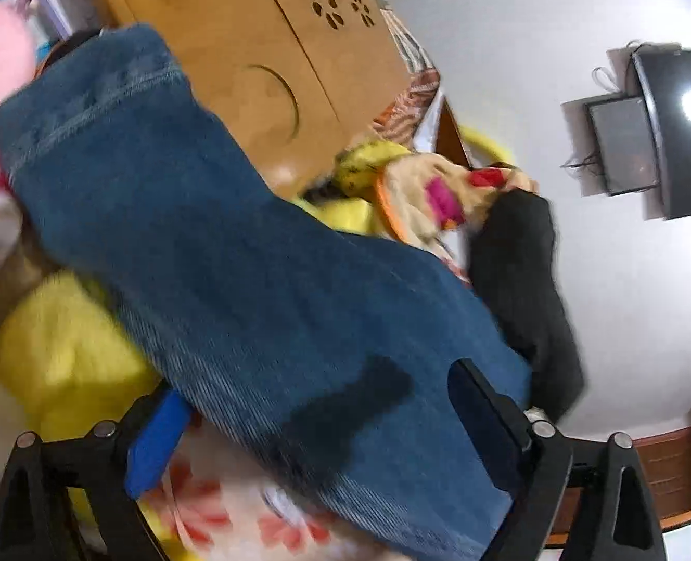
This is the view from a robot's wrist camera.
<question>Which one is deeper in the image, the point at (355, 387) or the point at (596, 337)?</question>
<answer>The point at (596, 337)</answer>
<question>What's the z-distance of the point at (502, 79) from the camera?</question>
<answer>~101.5 cm</answer>
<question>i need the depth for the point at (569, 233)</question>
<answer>~123.0 cm</answer>
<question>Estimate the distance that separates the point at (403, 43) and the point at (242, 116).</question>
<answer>~65.6 cm</answer>
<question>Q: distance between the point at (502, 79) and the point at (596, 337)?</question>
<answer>~143.5 cm</answer>
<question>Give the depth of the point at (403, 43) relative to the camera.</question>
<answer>~60.4 cm</answer>
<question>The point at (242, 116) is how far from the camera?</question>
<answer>~18.7 cm</answer>
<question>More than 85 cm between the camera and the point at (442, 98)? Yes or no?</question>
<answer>No</answer>
